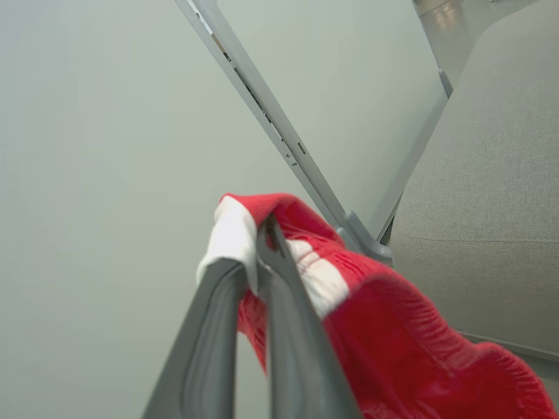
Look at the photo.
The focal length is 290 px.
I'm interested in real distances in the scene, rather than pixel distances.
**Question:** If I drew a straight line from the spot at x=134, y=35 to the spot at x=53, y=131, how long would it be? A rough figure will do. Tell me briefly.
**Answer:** Close to 24 centimetres.

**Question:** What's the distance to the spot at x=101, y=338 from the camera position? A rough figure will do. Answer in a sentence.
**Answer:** The camera is 45 centimetres from the spot at x=101, y=338.

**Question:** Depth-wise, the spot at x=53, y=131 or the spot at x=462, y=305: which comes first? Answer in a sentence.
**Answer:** Pretty sure it's the spot at x=53, y=131.

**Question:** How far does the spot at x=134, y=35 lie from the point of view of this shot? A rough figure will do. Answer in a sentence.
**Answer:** The depth is 50 centimetres.

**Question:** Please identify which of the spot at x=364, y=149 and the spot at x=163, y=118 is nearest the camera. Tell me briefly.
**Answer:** the spot at x=163, y=118

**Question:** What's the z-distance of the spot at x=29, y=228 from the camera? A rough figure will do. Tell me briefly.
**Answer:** About 39 centimetres.

